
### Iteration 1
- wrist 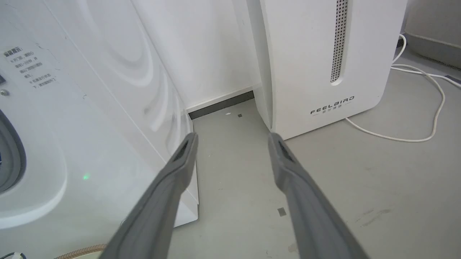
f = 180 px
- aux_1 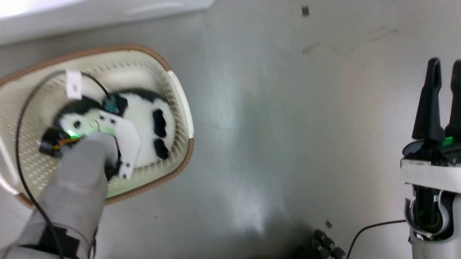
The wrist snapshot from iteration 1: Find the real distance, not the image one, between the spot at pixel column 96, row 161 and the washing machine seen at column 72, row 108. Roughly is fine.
about 0.10 meters


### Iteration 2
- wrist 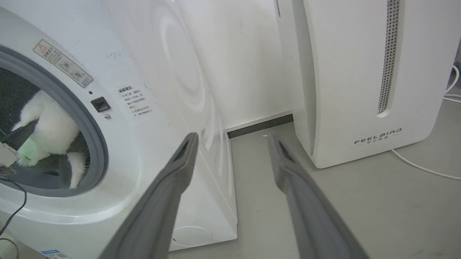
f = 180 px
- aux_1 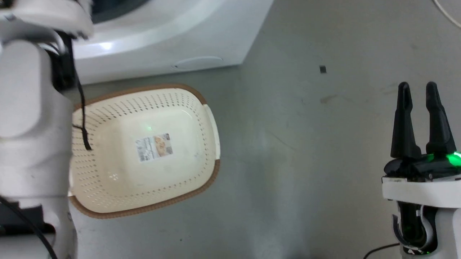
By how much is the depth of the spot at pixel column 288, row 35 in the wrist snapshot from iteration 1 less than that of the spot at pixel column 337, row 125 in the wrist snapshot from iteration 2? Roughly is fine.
0.11 meters

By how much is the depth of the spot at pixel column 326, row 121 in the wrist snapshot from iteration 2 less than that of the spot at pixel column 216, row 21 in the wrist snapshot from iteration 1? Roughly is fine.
0.17 meters

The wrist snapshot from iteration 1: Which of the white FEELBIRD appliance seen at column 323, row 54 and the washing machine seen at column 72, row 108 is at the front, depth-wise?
the washing machine

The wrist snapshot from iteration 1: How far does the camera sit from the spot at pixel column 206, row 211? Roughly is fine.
about 0.51 meters

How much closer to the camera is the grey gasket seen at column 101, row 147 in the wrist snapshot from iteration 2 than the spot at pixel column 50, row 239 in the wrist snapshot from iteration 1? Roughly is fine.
0.07 meters

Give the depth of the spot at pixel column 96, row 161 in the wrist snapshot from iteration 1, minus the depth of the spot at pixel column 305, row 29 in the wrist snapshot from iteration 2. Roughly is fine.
-0.10 meters

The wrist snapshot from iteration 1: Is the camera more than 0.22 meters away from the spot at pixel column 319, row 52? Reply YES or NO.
YES

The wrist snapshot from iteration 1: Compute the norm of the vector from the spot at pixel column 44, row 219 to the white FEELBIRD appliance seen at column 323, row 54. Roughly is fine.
about 0.71 meters

